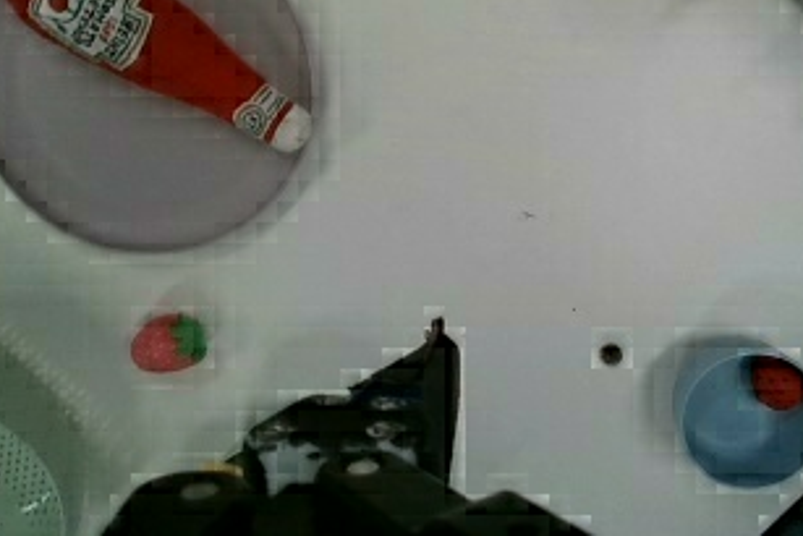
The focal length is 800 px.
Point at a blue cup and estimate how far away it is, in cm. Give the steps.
Position in the image: (741, 424)
Edges: (749, 341), (749, 487)
Apparent size = 487 - 341 = 146 px
Real size: about 10.2 cm
Depth = focal length * real size / apparent size = 800 * 10.2 / 146 = 55.9 cm
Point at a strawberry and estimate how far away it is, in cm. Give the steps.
Position in the image: (168, 343)
Edges: (170, 315), (170, 372)
Apparent size = 372 - 315 = 57 px
Real size: about 4.0 cm
Depth = focal length * real size / apparent size = 800 * 4.0 / 57 = 56.1 cm
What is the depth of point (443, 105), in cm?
59.1
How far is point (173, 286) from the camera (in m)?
0.575
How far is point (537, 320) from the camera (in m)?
0.590
